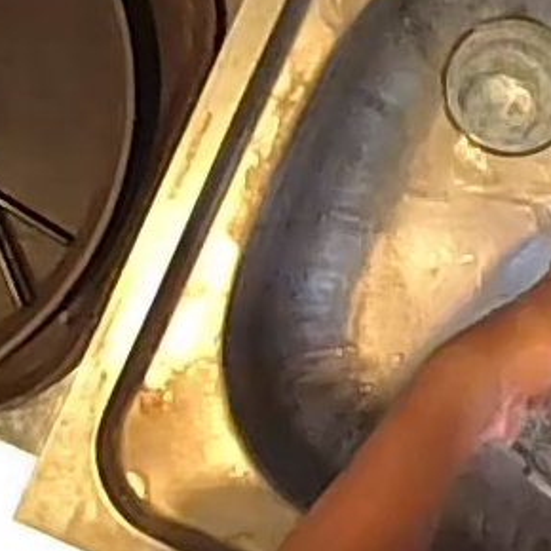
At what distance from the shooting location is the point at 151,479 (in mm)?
627

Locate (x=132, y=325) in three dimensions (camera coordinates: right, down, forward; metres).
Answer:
(-0.078, 0.027, 0.619)

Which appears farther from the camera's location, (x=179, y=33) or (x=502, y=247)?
(x=502, y=247)

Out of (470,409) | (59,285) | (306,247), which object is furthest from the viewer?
(306,247)

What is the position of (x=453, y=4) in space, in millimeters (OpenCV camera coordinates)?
(117, -179, 687)

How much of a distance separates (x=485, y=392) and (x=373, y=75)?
0.272 meters

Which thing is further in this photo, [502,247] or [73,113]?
[502,247]

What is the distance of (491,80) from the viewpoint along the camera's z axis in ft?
2.303

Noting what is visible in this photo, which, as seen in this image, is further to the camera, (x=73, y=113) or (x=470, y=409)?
(x=73, y=113)

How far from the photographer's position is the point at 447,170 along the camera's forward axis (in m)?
0.721

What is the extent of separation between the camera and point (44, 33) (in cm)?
60.9

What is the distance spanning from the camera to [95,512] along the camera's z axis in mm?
627

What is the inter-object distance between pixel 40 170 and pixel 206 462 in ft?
0.617

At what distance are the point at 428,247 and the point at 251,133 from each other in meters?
0.175

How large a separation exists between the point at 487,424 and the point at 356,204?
0.253 m

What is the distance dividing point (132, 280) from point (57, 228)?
51mm

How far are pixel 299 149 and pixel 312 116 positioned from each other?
21 mm

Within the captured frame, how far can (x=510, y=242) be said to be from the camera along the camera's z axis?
2.349 feet

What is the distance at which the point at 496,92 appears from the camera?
0.700 m

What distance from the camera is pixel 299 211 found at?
67.6cm

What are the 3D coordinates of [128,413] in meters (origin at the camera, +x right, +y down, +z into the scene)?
(-0.080, 0.075, 0.626)

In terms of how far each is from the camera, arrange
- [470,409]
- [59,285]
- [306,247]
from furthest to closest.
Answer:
1. [306,247]
2. [59,285]
3. [470,409]

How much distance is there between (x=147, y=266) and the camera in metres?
0.617
